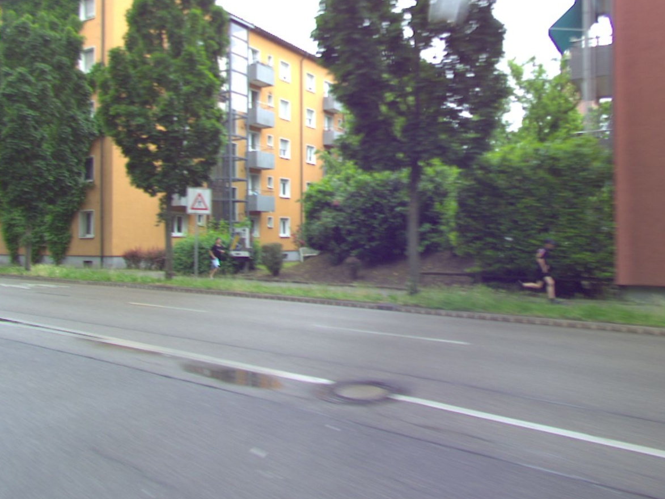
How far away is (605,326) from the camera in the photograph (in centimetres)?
952

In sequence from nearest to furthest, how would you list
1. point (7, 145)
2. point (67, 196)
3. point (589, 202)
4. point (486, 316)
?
1. point (486, 316)
2. point (589, 202)
3. point (7, 145)
4. point (67, 196)

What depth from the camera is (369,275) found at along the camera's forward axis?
18024mm

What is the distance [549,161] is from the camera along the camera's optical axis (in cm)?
1305

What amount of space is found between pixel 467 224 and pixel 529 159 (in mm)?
2218

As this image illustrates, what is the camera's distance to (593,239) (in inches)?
479

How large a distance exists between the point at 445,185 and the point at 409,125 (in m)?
6.35

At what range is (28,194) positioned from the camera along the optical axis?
2476 centimetres

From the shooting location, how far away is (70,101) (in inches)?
1030

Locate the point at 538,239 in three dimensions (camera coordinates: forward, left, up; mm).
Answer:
(12503, -4649, 223)

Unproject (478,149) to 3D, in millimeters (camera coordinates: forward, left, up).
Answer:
(12046, -3190, 2110)

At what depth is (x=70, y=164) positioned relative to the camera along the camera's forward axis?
2574 centimetres

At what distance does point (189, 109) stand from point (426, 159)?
8.70 m

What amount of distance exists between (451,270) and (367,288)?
2536mm

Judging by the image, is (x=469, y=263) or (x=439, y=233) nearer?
(x=469, y=263)

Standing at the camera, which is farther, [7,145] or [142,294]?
[7,145]

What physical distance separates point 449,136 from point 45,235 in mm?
25617

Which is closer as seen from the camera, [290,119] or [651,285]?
[651,285]

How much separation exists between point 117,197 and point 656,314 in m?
25.9

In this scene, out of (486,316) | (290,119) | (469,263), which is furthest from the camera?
(290,119)

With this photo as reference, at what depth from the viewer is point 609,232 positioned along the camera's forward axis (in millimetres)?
12025

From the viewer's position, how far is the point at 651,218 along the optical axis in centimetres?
1146

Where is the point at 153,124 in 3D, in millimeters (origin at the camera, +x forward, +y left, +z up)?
(17710, 5507, 3762)
